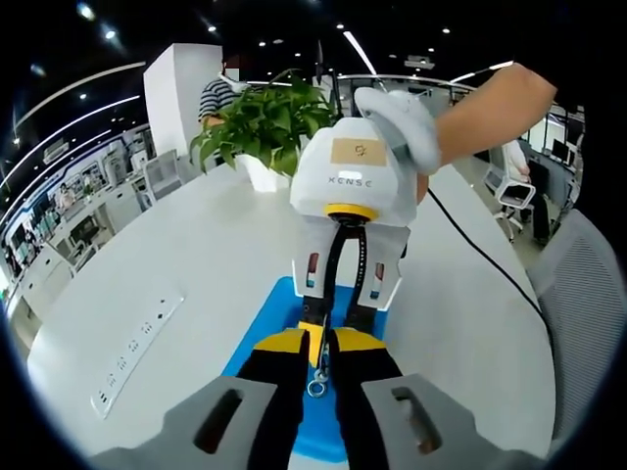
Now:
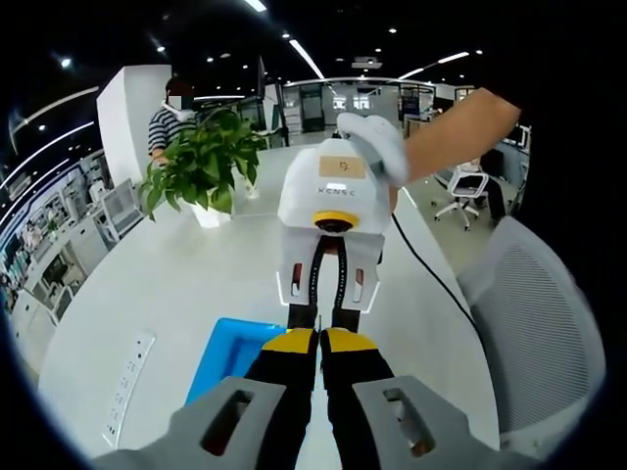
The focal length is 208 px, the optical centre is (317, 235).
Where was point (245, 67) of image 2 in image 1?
[297, 54]
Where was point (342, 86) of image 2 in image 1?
[393, 84]
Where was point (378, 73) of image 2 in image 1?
[430, 74]
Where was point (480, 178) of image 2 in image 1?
[528, 190]
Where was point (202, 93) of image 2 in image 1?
[252, 78]
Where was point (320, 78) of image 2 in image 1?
[372, 74]
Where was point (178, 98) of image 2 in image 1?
[235, 70]
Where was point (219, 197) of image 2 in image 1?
[284, 157]
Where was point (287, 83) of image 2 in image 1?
[339, 76]
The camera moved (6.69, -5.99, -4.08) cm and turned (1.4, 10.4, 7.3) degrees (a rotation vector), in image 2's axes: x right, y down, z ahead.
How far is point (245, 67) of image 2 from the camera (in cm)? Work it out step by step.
In image 1: (297, 54)
Lens distortion: too large to triangulate
Depth by eye ≈ 333.8 cm
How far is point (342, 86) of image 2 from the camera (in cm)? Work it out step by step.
In image 1: (393, 84)
Lens distortion: too large to triangulate
Depth by eye ≈ 476.4 cm
